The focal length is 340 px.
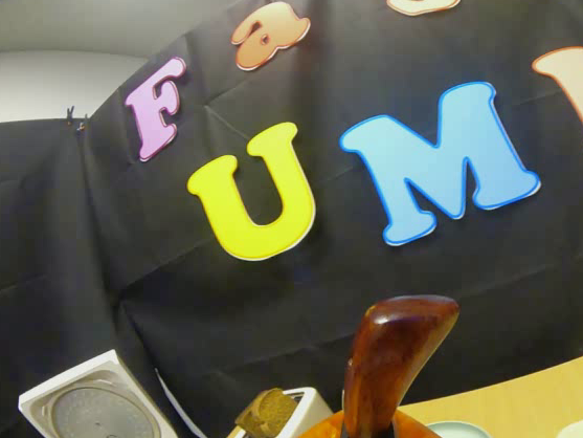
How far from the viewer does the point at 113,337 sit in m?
0.97

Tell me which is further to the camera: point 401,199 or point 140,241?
point 140,241

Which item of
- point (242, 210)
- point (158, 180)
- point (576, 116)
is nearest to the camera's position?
point (576, 116)

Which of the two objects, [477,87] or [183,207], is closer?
[477,87]

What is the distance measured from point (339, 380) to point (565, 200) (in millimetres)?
710

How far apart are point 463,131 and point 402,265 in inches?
13.78

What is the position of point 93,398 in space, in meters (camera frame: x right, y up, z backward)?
(-0.342, -0.293, -0.396)

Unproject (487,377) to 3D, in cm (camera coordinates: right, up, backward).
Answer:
(43.0, -39.9, -57.9)

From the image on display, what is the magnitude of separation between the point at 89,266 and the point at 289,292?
0.75 meters

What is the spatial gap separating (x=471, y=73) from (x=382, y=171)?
1.079ft

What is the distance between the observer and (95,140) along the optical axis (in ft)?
3.43

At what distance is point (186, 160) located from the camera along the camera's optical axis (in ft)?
2.87

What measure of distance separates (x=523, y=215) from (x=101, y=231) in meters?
1.22

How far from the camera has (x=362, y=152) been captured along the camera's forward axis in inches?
27.49

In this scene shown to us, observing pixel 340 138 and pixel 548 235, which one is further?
pixel 340 138

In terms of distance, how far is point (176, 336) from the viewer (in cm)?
90.6

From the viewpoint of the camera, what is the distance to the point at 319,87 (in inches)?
28.99

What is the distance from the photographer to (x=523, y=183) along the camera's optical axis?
55.8 centimetres

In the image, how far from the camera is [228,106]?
0.83 metres

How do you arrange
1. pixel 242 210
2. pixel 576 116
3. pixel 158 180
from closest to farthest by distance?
pixel 576 116, pixel 242 210, pixel 158 180

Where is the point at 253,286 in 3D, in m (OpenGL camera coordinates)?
(-0.095, -0.182, -0.801)

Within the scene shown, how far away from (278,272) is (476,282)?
17.49 inches

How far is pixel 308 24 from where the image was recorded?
2.489ft
